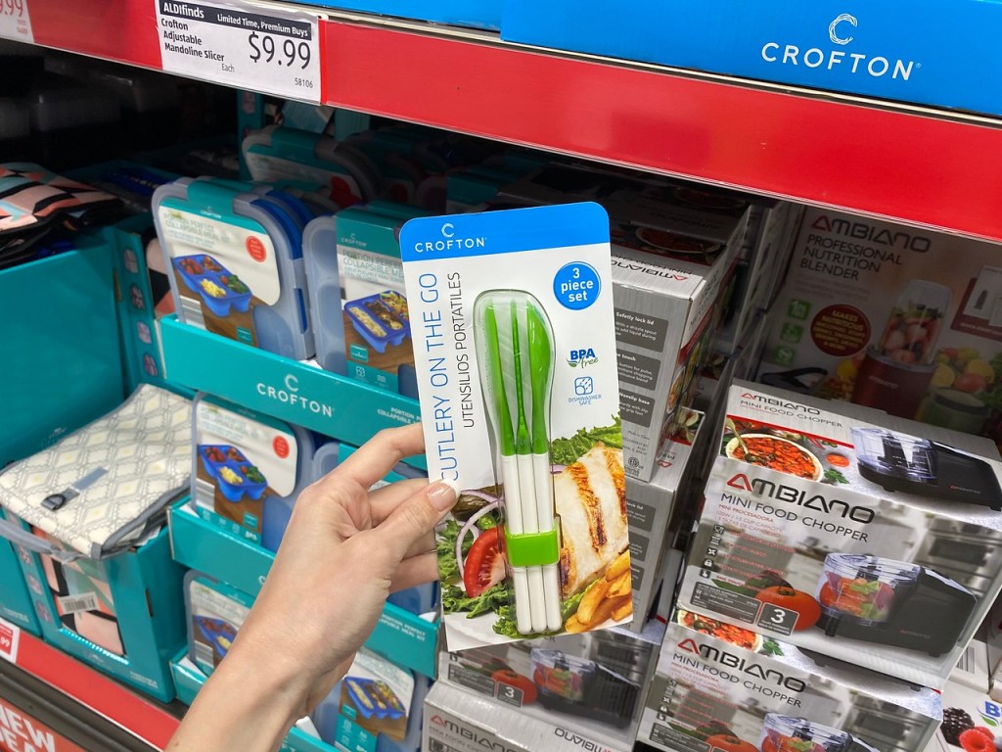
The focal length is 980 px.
what is distance of the spot at pixel (x=557, y=90) to the camera
A rough figure will do.
23 inches.

The blue crofton box @ (x=254, y=570) — depth? A rough figure will do.
38 inches.

How far is it from the product package @ (x=521, y=417) over to the spot at pixel (x=557, y=90)? A rough figure will do.
8 inches.

What's the depth to the product package @ (x=521, y=417)? A rough figure will do.
24 inches.

How far does the camera sit from the spot at pixel (x=557, y=294)? A rough figure will do.
23 inches.

Tell me how far into the scene the spot at pixel (x=619, y=571) sits, measured from the camera. A rough figure will do.
25 inches.

How far is the spot at pixel (x=619, y=571) from the blue crofton box @ (x=254, y=570)? A rough figure will do.
18 inches.

